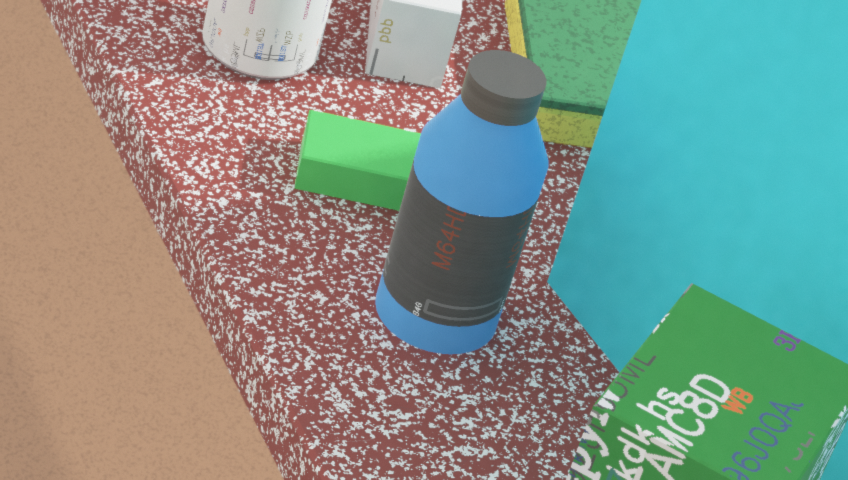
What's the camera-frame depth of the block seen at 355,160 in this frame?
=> 1000 millimetres.
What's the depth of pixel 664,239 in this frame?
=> 920 millimetres.
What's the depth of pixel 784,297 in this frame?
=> 864 millimetres.
